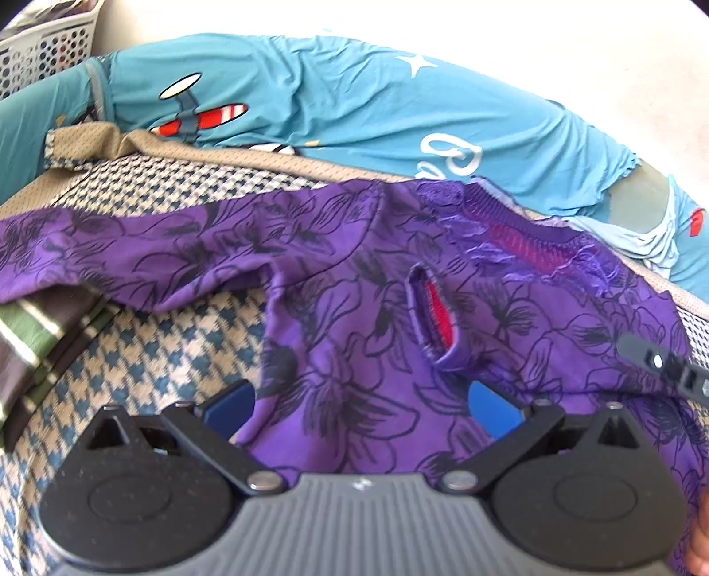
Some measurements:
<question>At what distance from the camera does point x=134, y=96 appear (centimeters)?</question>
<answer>34.3 centimeters.</answer>
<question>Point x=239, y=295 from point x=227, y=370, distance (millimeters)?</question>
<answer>62 millimeters.</answer>
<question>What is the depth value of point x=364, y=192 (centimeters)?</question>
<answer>33.1 centimeters.</answer>
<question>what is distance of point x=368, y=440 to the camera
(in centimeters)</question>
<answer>18.4 centimeters.</answer>
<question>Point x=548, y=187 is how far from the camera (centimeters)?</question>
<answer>37.0 centimeters.</answer>
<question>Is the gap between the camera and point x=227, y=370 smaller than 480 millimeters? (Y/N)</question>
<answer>Y.</answer>
